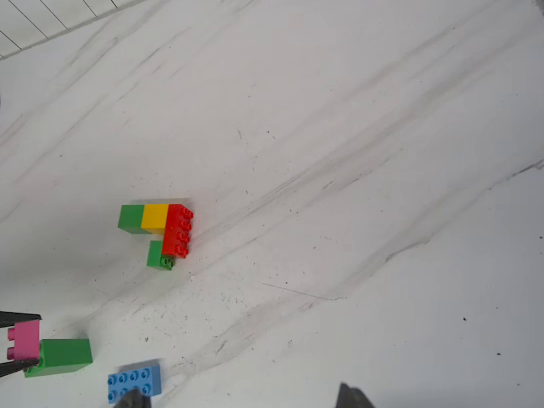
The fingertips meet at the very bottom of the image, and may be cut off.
Query: Where does the long red brick seen at (177, 229) sit laterally compared with the fingertips, in mm? Leave out the unit. Positive means right.
Result: -89
Query: How far must the end effector move forward until its tips are level with the long red brick seen at (177, 229), in mm? Leave out the unit.
Result: 320
Query: Looking down the gripper's axis, how far ahead of the tips is the loose green brick seen at (63, 357), in mm? Leave out the unit.
Result: 235
